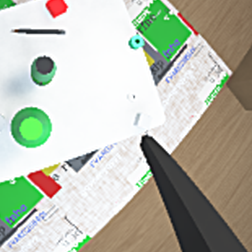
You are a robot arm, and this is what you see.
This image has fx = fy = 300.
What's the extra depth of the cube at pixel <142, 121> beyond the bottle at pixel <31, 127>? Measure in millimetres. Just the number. 229
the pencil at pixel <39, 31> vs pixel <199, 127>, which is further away pixel <199, 127>
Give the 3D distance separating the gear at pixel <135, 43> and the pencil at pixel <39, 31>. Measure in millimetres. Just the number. 201
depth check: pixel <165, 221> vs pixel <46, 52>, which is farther pixel <165, 221>
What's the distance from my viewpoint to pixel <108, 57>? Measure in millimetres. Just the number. 625
